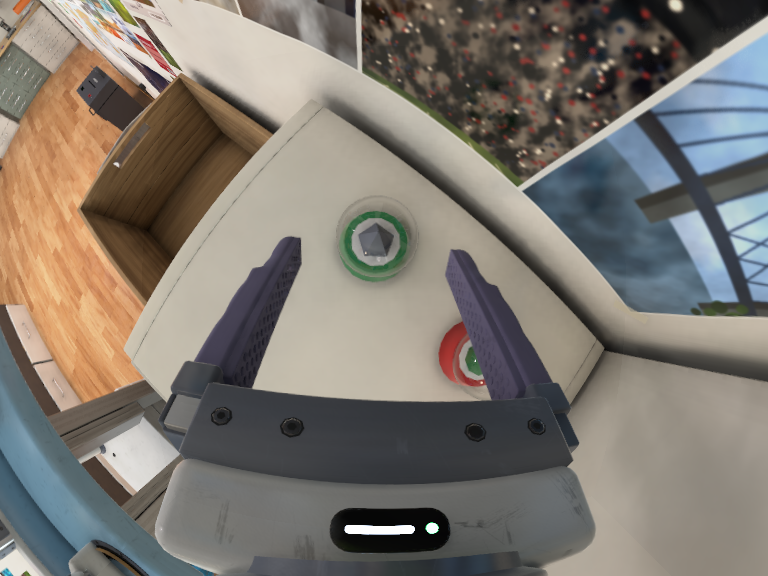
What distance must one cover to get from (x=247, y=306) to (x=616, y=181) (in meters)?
0.173

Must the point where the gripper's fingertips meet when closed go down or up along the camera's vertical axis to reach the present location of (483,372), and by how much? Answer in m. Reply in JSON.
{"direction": "down", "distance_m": 0.049}

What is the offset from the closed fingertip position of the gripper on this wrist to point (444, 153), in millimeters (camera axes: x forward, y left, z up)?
(45, -50, 83)

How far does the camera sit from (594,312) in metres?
0.240

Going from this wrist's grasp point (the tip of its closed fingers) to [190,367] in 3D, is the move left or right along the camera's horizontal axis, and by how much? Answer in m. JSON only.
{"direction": "left", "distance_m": 0.048}

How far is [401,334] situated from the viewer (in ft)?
0.752

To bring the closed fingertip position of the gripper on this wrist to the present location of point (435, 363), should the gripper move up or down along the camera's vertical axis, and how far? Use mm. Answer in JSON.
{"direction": "down", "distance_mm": 76}

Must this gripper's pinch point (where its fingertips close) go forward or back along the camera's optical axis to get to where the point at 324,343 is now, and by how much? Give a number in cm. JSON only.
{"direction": "forward", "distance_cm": 5.7}

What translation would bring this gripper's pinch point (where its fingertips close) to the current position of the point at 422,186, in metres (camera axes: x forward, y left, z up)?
(0.067, -0.035, 0.063)

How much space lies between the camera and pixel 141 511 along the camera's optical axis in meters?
0.376

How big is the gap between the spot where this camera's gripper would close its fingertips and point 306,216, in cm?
8.9

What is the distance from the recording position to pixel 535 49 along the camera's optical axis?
0.285 feet

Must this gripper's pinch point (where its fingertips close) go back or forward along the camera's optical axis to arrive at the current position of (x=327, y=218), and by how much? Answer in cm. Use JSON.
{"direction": "forward", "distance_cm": 6.0}

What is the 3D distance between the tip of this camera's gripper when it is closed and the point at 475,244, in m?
0.105

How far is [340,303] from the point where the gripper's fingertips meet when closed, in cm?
7.1

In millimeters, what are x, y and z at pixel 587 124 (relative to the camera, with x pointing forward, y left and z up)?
(101, -89, 72)

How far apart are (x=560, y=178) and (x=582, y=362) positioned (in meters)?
0.183

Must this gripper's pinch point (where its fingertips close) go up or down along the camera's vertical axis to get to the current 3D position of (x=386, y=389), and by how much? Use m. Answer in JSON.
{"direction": "down", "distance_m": 0.095}

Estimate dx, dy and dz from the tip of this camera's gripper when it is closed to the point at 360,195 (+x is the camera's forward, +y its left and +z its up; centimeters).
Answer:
(6.3, 1.3, 5.4)

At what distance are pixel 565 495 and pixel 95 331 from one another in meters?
2.182
